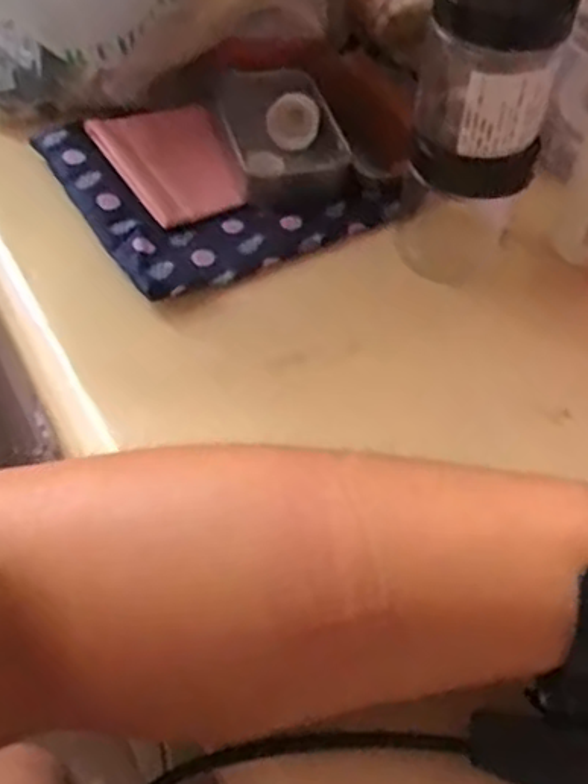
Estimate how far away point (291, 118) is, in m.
0.474
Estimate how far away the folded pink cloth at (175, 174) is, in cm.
47.6
